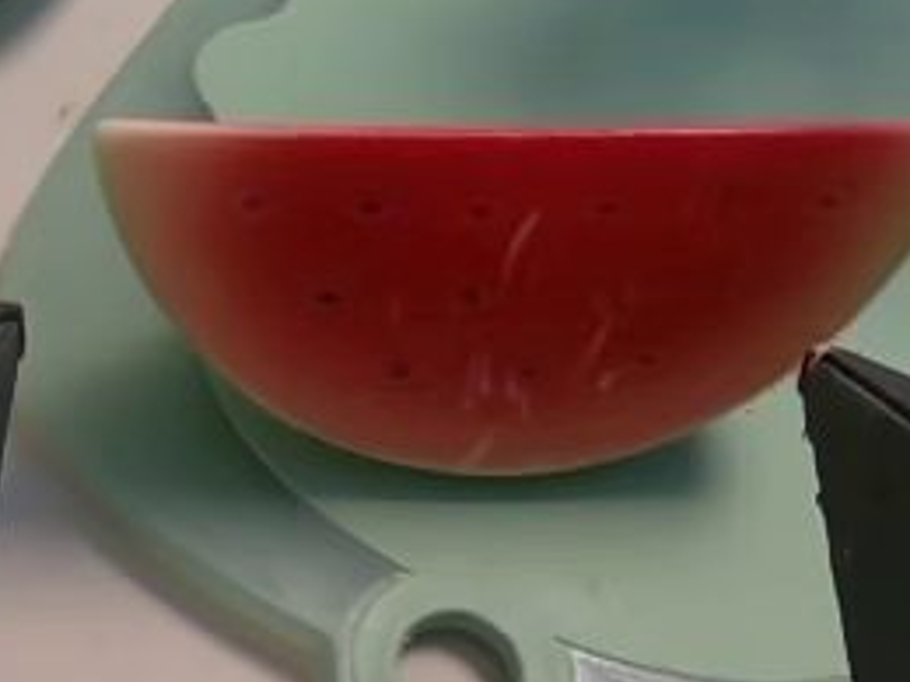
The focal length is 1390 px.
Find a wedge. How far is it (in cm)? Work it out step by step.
Location: (537, 288)
Opposite edges: (151, 296), (872, 299)
Span in pixels = √((872 - 151)² + (299 - 296)²) = 721 px
Physical span ≈ 11.6 cm
Depth = focal length × physical span / span in pixels = 1390 × 11.6 / 721 = 22.4 cm
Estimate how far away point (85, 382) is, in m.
0.247
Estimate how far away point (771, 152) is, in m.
0.203
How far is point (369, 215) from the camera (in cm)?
20.1
